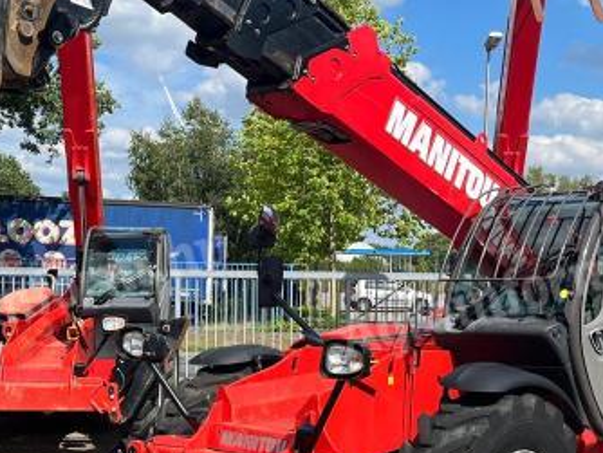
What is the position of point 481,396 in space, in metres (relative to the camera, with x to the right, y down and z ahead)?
(0.92, 0.87, 5.59)

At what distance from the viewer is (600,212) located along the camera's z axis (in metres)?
6.60

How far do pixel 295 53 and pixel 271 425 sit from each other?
2903 mm

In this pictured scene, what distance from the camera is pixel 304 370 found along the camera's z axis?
21.0 feet

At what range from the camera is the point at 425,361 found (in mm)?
6072

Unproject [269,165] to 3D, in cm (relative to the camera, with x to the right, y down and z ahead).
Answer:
(-78, -149, 2716)

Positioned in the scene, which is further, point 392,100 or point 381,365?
point 392,100

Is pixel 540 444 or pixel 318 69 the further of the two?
pixel 318 69

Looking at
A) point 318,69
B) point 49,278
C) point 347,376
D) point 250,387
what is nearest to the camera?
point 347,376

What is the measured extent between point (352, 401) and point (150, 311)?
700 cm

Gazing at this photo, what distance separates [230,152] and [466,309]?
1903 inches

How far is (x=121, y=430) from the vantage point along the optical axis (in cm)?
1187

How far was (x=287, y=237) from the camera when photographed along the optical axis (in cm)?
2682

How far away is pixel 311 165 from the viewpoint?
87.4 ft

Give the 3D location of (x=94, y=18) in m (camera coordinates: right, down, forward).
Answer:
(-1.21, -1.21, 6.54)

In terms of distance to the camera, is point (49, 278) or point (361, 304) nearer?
point (361, 304)

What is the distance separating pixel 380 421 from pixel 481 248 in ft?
6.43

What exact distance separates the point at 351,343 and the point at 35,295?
31.1 ft

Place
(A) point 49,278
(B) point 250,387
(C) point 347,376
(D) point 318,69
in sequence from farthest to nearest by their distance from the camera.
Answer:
(A) point 49,278 > (D) point 318,69 > (B) point 250,387 > (C) point 347,376

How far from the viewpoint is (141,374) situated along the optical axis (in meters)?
7.02

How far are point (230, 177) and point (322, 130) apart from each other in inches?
1824

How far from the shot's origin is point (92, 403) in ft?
33.7

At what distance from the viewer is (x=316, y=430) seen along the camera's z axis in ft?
17.6
